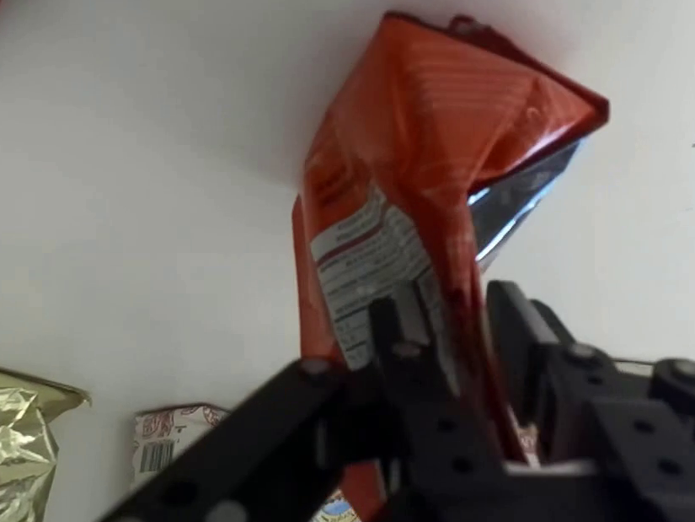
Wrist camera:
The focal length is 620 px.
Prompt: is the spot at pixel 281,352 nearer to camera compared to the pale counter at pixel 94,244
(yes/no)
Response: no

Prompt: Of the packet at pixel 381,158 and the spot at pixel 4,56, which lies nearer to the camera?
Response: packet at pixel 381,158

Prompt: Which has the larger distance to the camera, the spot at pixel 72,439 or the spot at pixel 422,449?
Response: spot at pixel 72,439

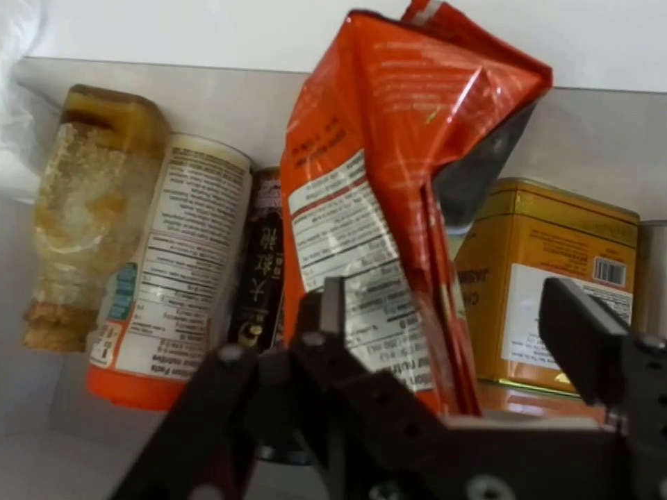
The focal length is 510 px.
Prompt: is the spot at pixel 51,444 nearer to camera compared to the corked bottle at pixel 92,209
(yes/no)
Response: no

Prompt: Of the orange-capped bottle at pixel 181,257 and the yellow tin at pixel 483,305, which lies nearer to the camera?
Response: yellow tin

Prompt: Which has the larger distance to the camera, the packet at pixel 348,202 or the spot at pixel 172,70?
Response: spot at pixel 172,70

